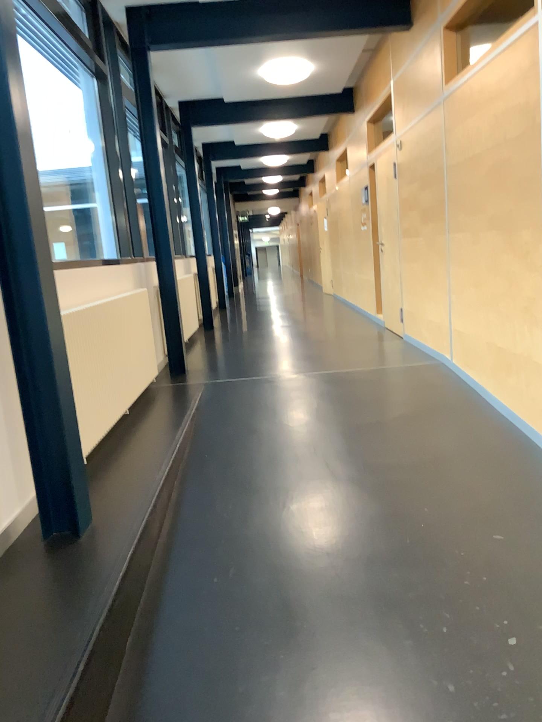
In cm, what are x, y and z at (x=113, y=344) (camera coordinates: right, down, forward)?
(-99, -6, 377)

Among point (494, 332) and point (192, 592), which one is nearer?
point (192, 592)

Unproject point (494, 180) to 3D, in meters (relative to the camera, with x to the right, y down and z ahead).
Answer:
(1.36, -1.05, 3.62)

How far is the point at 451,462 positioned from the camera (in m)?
3.23

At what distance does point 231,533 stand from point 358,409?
5.41 feet

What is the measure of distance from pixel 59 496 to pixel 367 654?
133cm

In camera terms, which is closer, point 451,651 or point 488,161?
point 451,651

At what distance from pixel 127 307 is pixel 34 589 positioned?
2.36m

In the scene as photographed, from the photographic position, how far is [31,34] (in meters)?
3.62

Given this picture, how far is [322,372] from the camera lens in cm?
493

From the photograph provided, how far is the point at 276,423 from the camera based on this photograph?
3977mm

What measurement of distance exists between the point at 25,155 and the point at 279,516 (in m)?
1.91

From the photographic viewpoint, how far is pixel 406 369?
4.86 meters

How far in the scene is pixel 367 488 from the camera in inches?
120

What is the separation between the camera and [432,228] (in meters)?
5.00

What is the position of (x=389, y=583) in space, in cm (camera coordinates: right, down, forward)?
(46, 88, 229)

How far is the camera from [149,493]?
2.82 m

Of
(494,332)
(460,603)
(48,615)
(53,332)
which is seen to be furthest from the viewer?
(494,332)

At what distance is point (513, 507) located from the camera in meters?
2.73

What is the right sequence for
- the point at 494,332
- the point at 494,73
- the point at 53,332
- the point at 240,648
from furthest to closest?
the point at 494,332
the point at 494,73
the point at 53,332
the point at 240,648

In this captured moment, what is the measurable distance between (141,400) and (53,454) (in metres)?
2.01

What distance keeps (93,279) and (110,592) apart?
238 centimetres

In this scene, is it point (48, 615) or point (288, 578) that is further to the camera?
point (288, 578)
